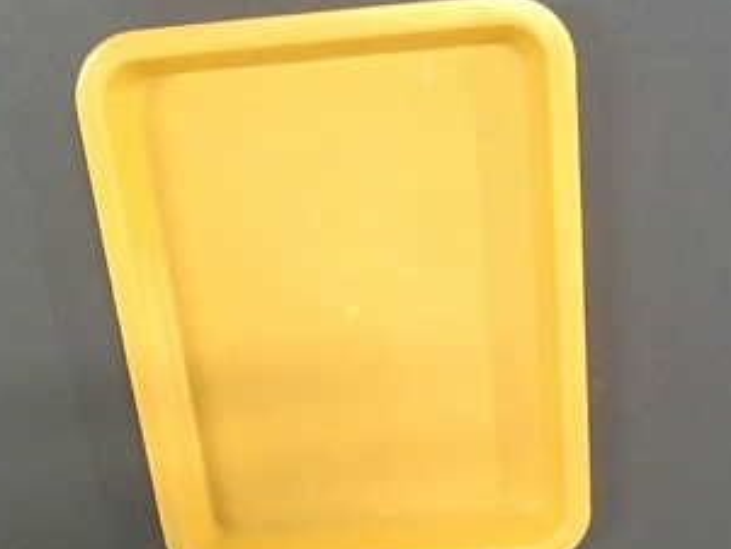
The depth of point (482, 54) is 20.7 inches.
Point (309, 8) is at a depth of 20.9 inches.
The distance from point (482, 54) to point (423, 47) is 1.3 inches.
The depth of point (122, 129) is 21.0 inches.
As the crow flies, point (656, 324) to point (176, 302) is 11.3 inches.
